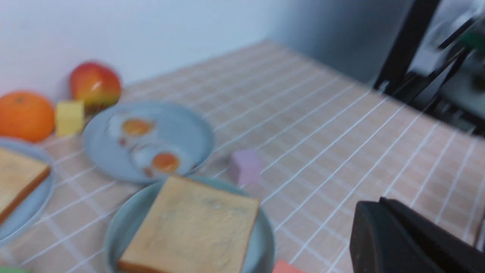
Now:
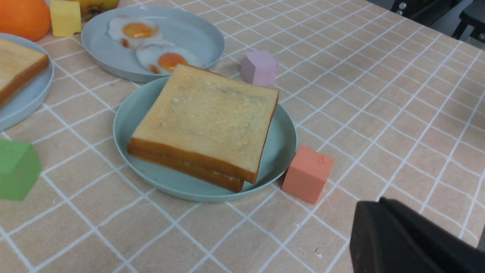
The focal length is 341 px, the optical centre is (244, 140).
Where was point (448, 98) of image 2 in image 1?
[420, 190]
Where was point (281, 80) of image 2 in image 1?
[265, 175]
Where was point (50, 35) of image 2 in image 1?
[54, 133]
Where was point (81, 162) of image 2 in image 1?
out of view
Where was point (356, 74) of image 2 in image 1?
[336, 165]
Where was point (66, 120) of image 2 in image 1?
[62, 232]
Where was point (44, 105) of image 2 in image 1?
[43, 215]
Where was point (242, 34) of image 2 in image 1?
[231, 124]
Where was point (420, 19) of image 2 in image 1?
[401, 95]
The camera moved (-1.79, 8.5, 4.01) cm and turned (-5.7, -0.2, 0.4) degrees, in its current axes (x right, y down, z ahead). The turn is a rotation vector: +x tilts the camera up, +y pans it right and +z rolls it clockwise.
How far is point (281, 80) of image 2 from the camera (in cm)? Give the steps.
In image 1: (265, 175)
Lens distortion: small
Without the rotation = (265, 175) rotated by (5.7, 0.2, -0.4) degrees = (266, 141)
Parallax in y = 141 - 80 = 61 px
Pixels from centre = 141 - 140 = 1 px
Depth = (focal length * move down - pixels from centre * move ahead) / parallax = (341 * 8.5 - 1 * 4.01) / 61 = (2898.5 - 4.01) / 61 = 2894.49 / 61 = 47.5 cm
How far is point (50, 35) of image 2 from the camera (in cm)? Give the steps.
In image 1: (54, 133)
Lens distortion: small
Without the rotation = (54, 133) rotated by (5.7, 0.2, -0.4) degrees = (54, 100)
Parallax in y = 100 - 35 = 65 px
Pixels from centre = 100 - 140 = -40 px
Depth = (focal length * move down - pixels from centre * move ahead) / parallax = (341 * 8.5 - (-40) * 4.01) / 65 = (2898.5 - (-160.4)) / 65 = 3058.9 / 65 = 47.1 cm
